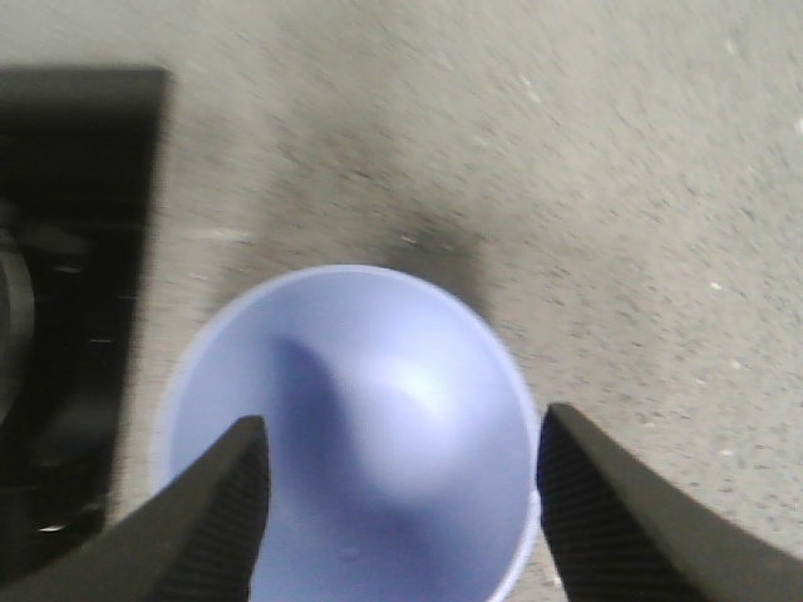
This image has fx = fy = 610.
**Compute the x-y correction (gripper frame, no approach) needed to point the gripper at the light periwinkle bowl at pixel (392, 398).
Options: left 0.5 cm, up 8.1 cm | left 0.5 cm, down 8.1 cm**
left 0.5 cm, down 8.1 cm

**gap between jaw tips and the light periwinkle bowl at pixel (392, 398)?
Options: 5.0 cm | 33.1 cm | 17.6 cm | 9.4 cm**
17.6 cm

